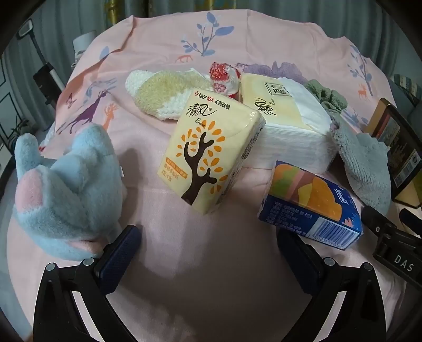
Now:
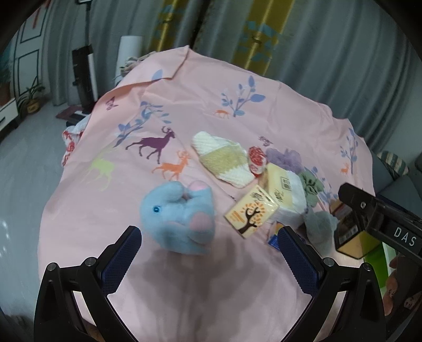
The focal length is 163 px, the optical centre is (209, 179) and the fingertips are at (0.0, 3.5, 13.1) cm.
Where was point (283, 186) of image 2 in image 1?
[272, 91]
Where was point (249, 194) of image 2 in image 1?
[185, 111]
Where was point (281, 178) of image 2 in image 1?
[267, 84]
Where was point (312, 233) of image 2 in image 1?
[357, 174]
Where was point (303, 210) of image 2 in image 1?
[329, 126]
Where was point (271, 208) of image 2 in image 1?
[238, 123]
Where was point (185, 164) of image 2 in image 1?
[111, 118]
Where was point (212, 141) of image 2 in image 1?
[144, 75]
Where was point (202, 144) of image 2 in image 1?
[133, 85]
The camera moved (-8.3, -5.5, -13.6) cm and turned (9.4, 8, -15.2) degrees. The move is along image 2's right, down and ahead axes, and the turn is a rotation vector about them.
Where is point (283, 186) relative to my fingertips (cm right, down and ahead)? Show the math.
Match in image 1: (272, 91)
Lens distortion: too large to triangulate
Depth ≈ 28.0 cm
Right of the camera ≈ 13.9 cm
Down from the camera ≈ 1.2 cm
Offset = (right, down, depth) - fingertips = (13.9, 1.2, 28.0) - (0.0, 3.5, 13.1) = (13.9, -2.3, 14.9) cm
If I closed now, would that point be between the fingertips? no
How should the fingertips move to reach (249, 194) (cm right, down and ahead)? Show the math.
Match in image 1: (185, 111)
Lens distortion: small
With the camera's turn undone = (185, 111) rotated by (-9.4, -8, 15.2) degrees = (178, 133)
Parallax in x = 178 - 249 = -71 px
Pixels from centre = 178 - 209 = -31 px
Depth = (focal length * move right - pixels from centre * move ahead) / parallax = (163 * (-8.3) - (-31) * (-13.6)) / (-71) = (-1352.9 - 421.6) / (-71) = -1774.5 / (-71) = 25.0 cm
Right of the camera ≈ 6.3 cm
Down from the camera ≈ 2.2 cm
Offset = (right, down, depth) - fingertips = (6.3, 2.2, 25.0) - (0.0, 3.5, 13.1) = (6.3, -1.3, 11.9) cm
If I closed now, would that point be between the fingertips? no
